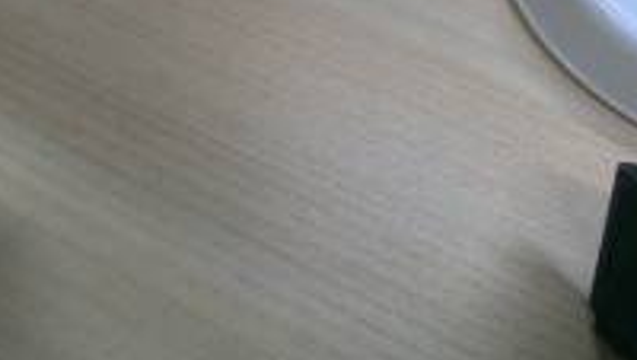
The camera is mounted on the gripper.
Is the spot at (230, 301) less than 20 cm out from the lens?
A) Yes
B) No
A)

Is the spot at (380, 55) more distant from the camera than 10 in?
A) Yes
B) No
B)

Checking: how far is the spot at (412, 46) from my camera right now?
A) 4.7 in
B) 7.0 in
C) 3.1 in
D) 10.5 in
A)

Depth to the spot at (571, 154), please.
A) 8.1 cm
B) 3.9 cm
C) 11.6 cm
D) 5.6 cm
C)

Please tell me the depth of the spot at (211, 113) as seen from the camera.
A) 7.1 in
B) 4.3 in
B)

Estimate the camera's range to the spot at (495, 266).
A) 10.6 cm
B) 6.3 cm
A)

